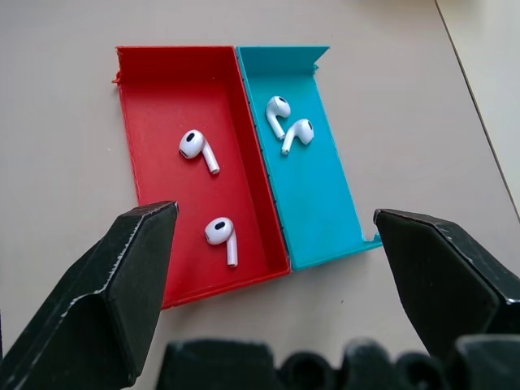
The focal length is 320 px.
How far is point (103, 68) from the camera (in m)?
0.21
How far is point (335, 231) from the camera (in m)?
0.22
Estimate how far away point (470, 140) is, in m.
0.29
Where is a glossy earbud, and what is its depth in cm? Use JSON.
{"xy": [193, 142], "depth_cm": 19.8}
